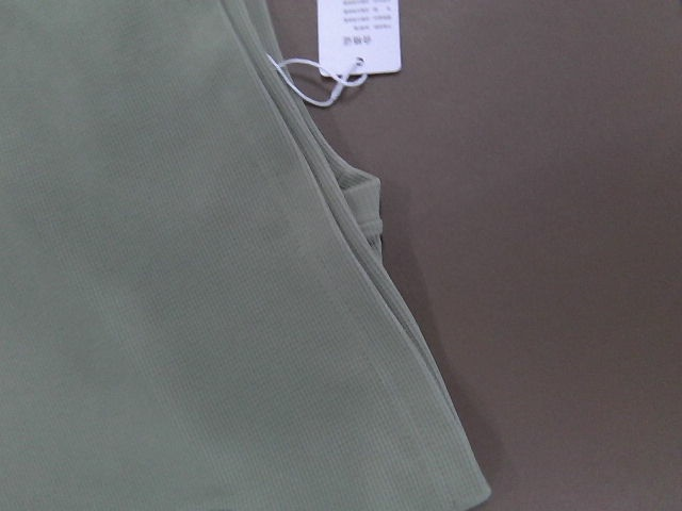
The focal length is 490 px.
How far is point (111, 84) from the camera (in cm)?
25.2
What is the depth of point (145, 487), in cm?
24.0
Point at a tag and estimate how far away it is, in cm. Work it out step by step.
Position in the image: (359, 32)
Edges: (317, 39), (399, 37)
Size in pixels = sqrt((399 - 317)**2 + (39 - 37)**2) = 82 px
Real size ~ 4.1 cm
Distance = focal length * real size / size in pixels = 490 * 4.1 / 82 = 24.5 cm
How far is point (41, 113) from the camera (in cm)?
25.5
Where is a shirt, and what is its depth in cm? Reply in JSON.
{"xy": [160, 266], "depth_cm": 24.5}
